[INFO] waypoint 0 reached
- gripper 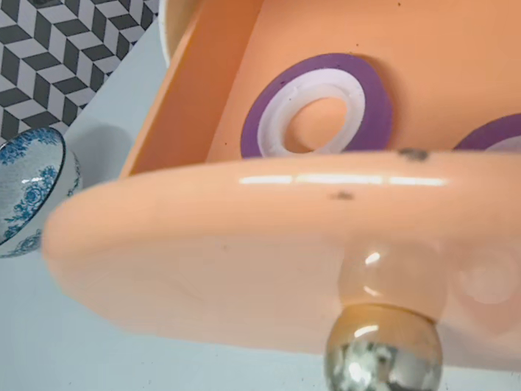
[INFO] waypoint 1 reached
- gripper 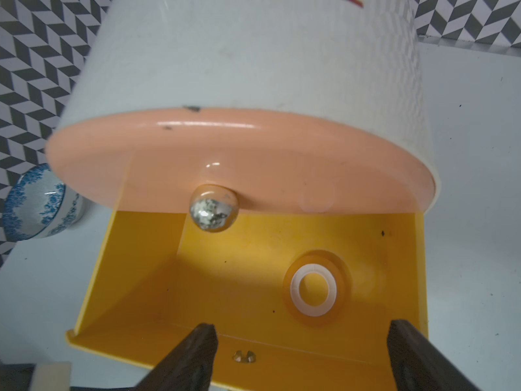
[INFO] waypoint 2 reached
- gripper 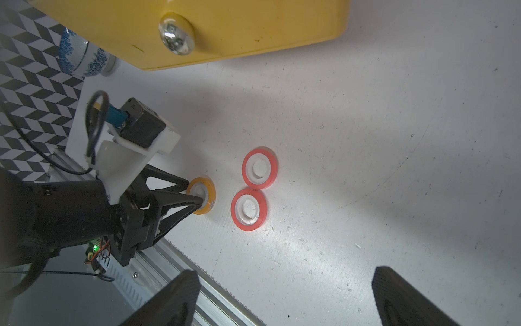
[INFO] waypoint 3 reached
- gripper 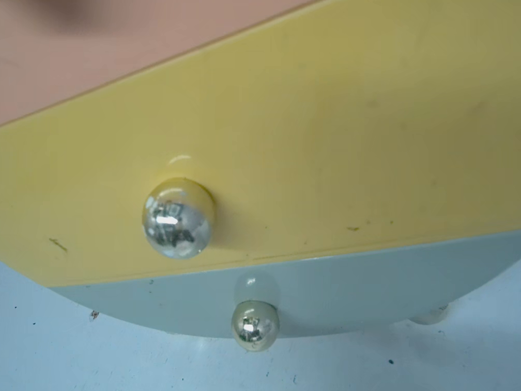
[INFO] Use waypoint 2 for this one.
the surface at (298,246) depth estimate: 22.2 cm.
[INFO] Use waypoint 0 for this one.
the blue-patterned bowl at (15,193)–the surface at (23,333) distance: 13.4 cm.
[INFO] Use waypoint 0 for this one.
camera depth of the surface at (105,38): 65.2 cm.
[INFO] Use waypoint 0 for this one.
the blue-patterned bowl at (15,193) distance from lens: 53.3 cm.
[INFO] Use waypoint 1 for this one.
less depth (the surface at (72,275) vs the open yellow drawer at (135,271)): The open yellow drawer at (135,271).
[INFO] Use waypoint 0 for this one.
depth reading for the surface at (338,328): 9.1 cm.
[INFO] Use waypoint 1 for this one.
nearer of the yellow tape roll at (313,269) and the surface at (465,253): The yellow tape roll at (313,269).
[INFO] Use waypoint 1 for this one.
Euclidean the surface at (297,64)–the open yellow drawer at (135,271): 20.0 cm.
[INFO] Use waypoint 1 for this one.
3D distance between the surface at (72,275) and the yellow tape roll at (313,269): 41.0 cm.
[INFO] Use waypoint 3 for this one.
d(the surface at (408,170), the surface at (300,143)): 2.3 cm.
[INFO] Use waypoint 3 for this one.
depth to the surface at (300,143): 6.5 cm.
